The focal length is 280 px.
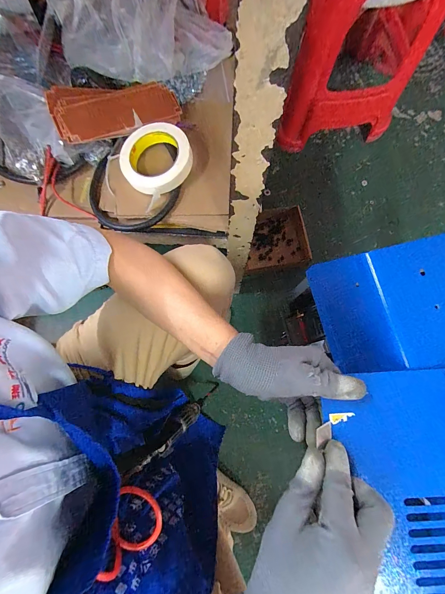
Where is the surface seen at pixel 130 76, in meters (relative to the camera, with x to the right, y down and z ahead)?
(-0.150, -0.359, 0.477)

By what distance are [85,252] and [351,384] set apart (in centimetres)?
29.1

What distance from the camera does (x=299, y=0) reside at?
0.515 ft

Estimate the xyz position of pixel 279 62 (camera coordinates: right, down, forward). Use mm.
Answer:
(38, -152, 188)

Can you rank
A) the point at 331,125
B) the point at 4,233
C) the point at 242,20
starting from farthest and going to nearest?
the point at 331,125
the point at 4,233
the point at 242,20

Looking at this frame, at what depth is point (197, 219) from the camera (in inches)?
17.80

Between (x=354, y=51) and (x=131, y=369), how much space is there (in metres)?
1.12

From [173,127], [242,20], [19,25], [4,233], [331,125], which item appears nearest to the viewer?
[242,20]

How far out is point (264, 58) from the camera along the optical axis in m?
0.19

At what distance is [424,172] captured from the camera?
0.90 m

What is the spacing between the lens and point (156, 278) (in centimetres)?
30.9

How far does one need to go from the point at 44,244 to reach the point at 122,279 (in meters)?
0.08

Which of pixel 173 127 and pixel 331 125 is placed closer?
pixel 173 127

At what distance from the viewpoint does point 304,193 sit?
89.5 centimetres

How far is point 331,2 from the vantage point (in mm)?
561

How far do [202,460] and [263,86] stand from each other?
66.4 cm

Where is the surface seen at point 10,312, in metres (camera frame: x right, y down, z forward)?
(-0.171, 0.014, 0.228)

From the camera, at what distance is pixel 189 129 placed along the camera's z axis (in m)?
0.49

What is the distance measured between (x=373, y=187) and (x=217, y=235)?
700 millimetres

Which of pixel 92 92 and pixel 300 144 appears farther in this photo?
pixel 300 144

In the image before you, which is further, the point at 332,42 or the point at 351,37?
the point at 351,37

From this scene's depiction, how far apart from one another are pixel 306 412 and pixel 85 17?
65.9 centimetres

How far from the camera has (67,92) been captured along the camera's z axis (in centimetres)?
44.5
